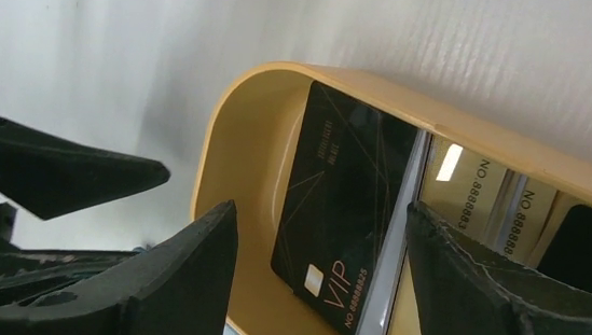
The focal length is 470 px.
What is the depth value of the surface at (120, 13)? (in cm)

The depth is 27.8 cm.

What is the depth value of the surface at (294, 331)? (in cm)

The depth is 17.7 cm.

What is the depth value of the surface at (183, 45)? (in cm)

The depth is 24.4 cm.

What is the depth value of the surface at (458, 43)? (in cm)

The depth is 15.2 cm.

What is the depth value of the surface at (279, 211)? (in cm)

The depth is 20.0 cm.

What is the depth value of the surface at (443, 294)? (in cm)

The depth is 10.4 cm.

